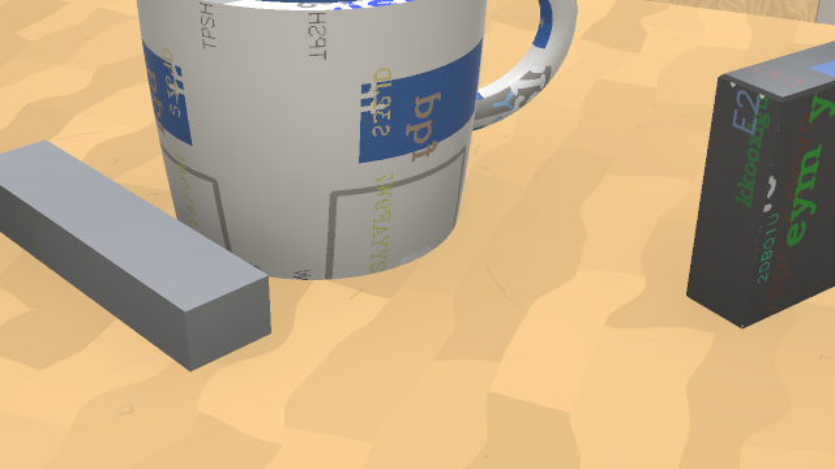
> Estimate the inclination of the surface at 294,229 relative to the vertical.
about 6 deg
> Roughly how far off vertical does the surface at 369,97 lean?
about 3 deg
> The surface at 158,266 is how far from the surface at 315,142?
about 4.1 cm
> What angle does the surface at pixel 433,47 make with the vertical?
about 2 deg
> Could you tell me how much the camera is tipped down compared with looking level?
about 29 deg
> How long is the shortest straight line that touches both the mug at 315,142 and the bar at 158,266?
about 0.7 cm
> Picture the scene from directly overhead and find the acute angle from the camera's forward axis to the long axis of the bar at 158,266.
about 45 deg
